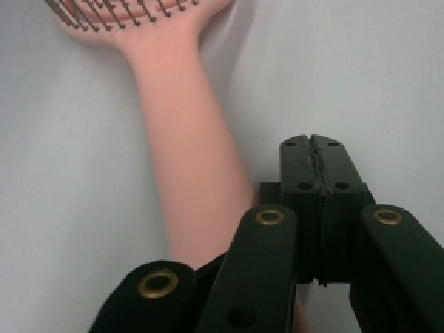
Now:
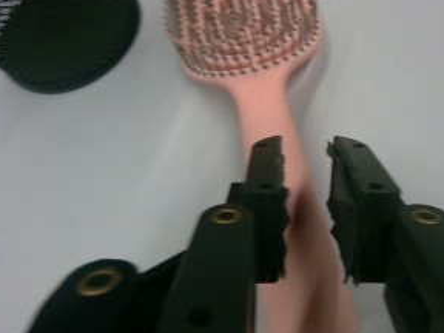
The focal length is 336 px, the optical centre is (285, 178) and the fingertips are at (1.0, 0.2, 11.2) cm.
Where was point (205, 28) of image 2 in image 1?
out of view
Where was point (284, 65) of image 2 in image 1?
[194, 11]
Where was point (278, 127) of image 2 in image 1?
[193, 99]
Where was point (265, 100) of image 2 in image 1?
[172, 62]
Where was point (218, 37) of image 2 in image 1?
out of view
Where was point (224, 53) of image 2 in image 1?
out of view
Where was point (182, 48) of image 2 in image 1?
out of view
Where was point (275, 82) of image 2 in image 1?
[183, 36]
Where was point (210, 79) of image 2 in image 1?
[94, 35]
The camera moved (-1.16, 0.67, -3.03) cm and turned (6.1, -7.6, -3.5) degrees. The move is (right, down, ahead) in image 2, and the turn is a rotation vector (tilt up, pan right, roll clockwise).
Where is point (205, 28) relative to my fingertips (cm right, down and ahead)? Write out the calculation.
In image 1: out of view, so can't triangulate
Depth ≈ 15.2 cm
Right of the camera = (x − centre x) × depth ÷ focal length = (205 − 285) × 15.2 ÷ 336 = -3.6 cm
Down from the camera = (y − centre y) × depth ÷ focal length = (28 − 178) × 15.2 ÷ 336 = -6.8 cm
From the fingertips = (right, down, depth) − fingertips = (-3.6, -6.8, 15.2) − (1.0, 0.2, 11.2) = (-4.6, -7.0, 4.0) cm
Between the fingers? no
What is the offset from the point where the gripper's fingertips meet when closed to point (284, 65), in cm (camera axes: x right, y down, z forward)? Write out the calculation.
In image 1: (194, 11)
Lens distortion: small
Corrected for the turn = (194, 11) rotated by (-6.1, 7.6, 3.5) degrees = (252, 53)
Disparity in x = 252 − 284 = -32 px
Pixels from centre = 252 − 285 = -33 px
Depth = (focal length × move right − pixels from centre × move ahead) ÷ disparity = (336 × (-1.16) − (-33) × (-3.03)) ÷ (-32) = (-389.76 − 99.99) ÷ (-32) = -489.75 ÷ (-32) = 15.3 cm
Right of the camera = (x − centre x) × depth ÷ focal length = (284 − 285) × 15.3 ÷ 336 = 0.0 cm
Down from the camera = (y − centre y) × depth ÷ focal length = (65 − 178) × 15.3 ÷ 336 = -5.1 cm
From the fingertips = (right, down, depth) − fingertips = (0.0, -5.1, 15.3) − (1.0, 0.2, 11.2) = (-1.0, -5.3, 4.1) cm
Between the fingers? no
